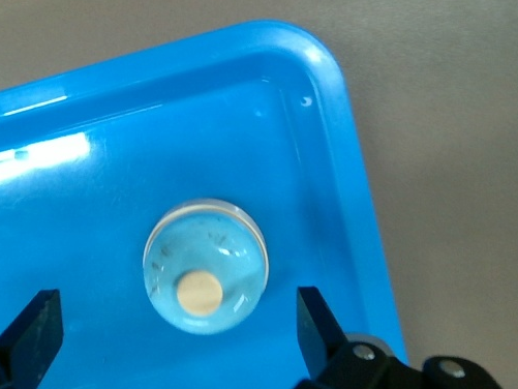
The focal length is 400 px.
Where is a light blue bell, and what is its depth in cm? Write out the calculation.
Pixel: (204, 266)
Edge pixels: (206, 199), (206, 334)
Span in the image = 334 - 199 = 135 px
Actual span ≈ 6.5 cm
Depth = focal length × actual span / span in the image = 400 × 6.5 / 135 = 19.3 cm
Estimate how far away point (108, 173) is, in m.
0.217
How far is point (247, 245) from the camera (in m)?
0.188
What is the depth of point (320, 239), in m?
0.211
